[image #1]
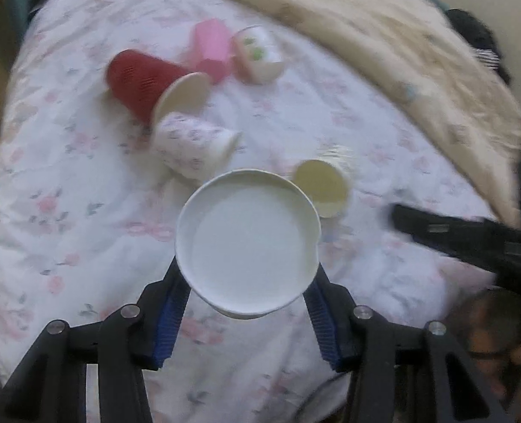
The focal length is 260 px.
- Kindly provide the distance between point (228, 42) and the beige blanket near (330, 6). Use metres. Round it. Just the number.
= 0.32
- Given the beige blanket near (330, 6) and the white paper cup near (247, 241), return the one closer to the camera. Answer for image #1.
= white paper cup
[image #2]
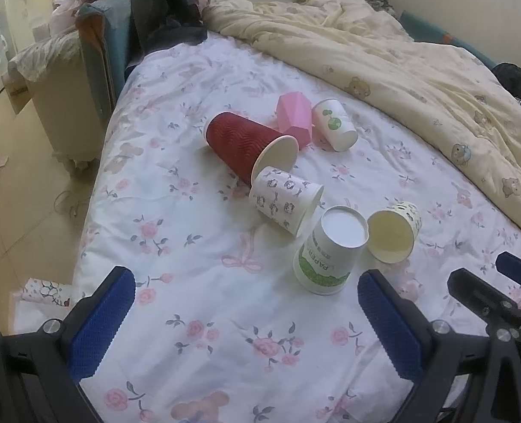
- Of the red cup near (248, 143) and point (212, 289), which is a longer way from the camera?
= red cup near (248, 143)
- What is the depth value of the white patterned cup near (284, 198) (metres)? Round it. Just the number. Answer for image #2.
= 0.29
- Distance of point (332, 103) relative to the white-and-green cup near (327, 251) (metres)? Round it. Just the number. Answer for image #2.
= 0.31
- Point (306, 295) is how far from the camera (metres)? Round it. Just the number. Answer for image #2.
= 0.28
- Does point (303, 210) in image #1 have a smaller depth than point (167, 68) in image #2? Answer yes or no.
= yes
